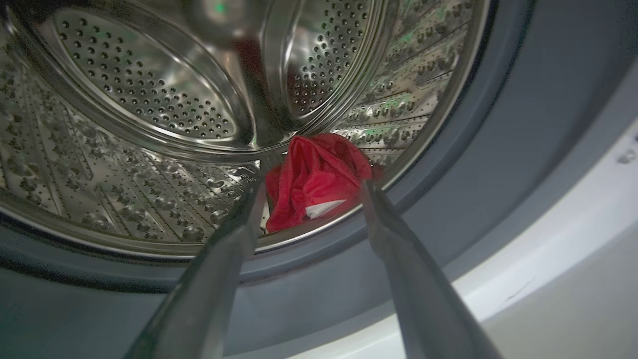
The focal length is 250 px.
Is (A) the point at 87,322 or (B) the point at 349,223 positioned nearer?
(A) the point at 87,322

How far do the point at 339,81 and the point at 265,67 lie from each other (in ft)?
0.476

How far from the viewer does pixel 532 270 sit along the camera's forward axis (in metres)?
0.189

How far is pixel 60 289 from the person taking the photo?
0.139m

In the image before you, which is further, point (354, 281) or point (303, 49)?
point (303, 49)

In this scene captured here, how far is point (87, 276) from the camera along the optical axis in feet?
0.516

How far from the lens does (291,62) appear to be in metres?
0.465

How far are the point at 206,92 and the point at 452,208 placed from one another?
43.7 cm

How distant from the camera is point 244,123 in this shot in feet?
1.618

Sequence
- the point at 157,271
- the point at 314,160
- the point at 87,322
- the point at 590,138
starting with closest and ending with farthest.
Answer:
the point at 590,138 < the point at 87,322 < the point at 157,271 < the point at 314,160

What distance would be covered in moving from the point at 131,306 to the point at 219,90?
0.386m

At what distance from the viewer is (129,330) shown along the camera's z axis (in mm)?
147

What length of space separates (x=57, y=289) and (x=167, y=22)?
388mm

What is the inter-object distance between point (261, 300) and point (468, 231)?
0.160 meters

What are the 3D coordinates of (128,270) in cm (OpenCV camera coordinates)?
(-14.0, 7.2, 17.7)

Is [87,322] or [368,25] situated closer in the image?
[87,322]

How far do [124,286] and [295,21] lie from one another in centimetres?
44.1

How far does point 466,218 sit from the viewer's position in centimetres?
15.6

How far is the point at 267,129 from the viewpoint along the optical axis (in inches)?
20.25

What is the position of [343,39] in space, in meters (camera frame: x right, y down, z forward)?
(0.048, -0.247, 0.448)

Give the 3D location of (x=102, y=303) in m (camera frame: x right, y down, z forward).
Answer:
(-0.138, 0.084, 0.151)

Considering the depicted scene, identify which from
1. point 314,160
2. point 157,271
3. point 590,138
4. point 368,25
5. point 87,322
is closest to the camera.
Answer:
point 590,138

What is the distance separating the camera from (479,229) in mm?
147
